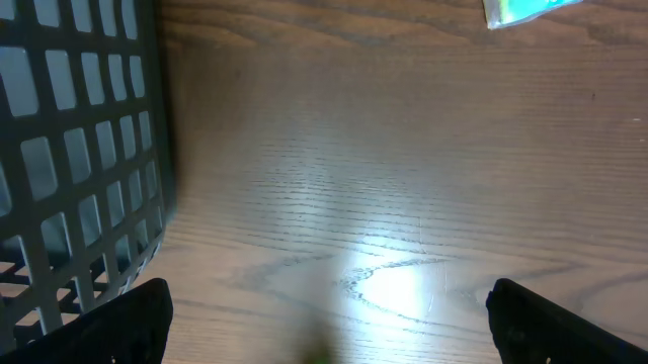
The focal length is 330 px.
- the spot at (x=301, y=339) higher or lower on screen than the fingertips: lower
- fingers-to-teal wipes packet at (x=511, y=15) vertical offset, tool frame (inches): 3.0 up
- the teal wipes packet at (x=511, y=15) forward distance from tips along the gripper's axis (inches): 6.3
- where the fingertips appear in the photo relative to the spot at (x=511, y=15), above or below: below
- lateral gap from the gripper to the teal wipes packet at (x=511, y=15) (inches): 4.6 right
